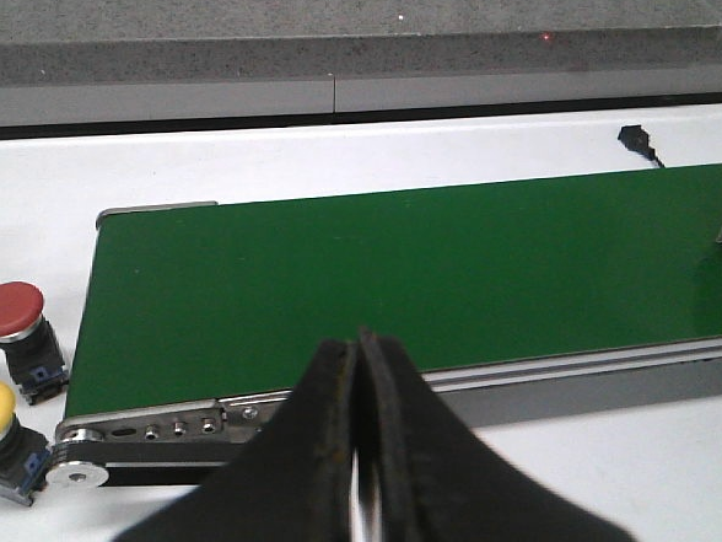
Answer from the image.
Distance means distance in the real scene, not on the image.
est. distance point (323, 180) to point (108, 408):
12 inches.
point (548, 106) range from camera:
25 inches.
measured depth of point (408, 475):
3 inches.
